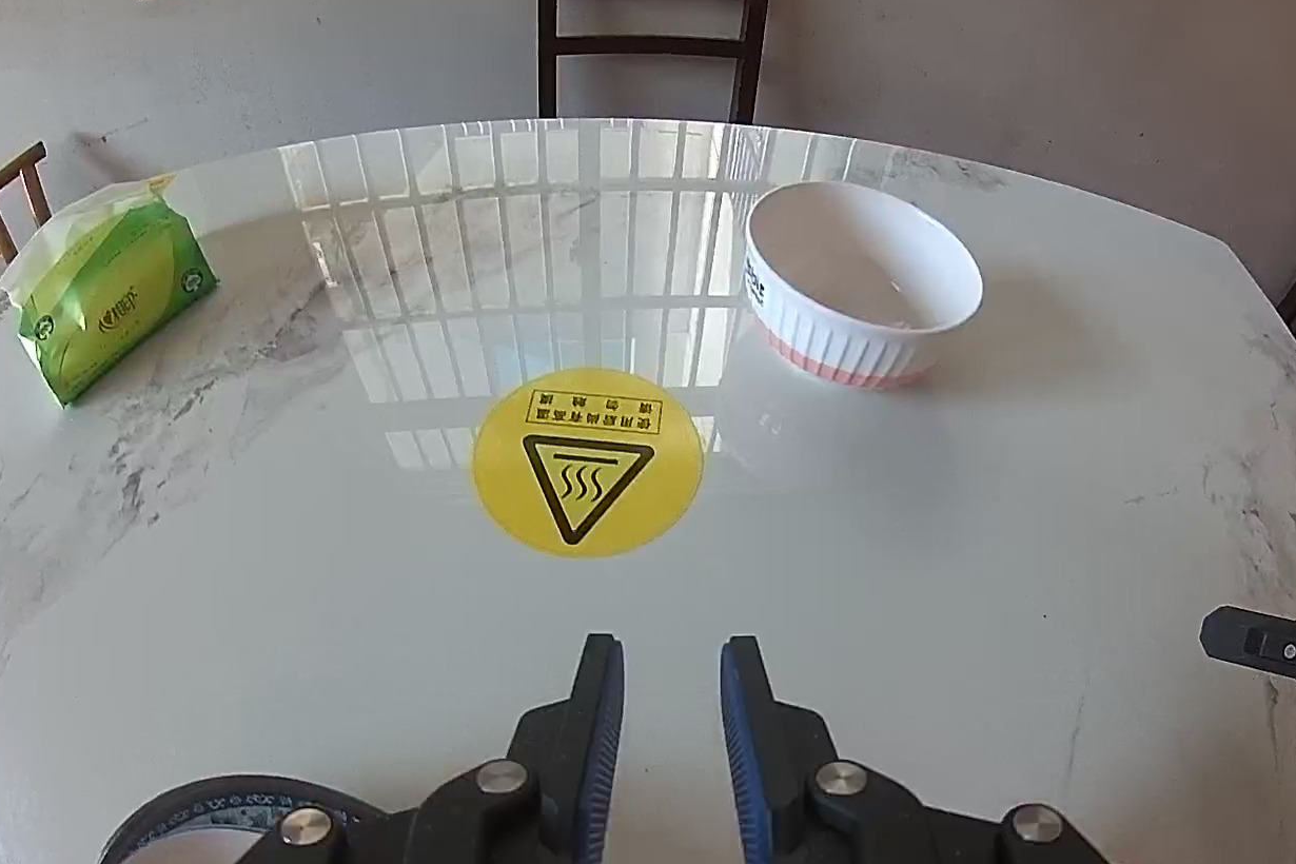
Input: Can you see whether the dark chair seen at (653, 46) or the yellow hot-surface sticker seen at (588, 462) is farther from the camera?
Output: dark chair
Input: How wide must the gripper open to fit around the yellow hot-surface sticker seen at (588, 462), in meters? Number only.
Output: 0.099
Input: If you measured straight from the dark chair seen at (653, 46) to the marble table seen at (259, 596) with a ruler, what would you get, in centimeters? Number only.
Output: 94.1
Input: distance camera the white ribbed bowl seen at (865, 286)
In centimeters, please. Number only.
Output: 32.4
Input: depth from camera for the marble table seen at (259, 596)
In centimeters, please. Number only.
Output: 22.2
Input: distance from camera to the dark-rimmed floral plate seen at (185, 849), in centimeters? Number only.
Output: 13.2
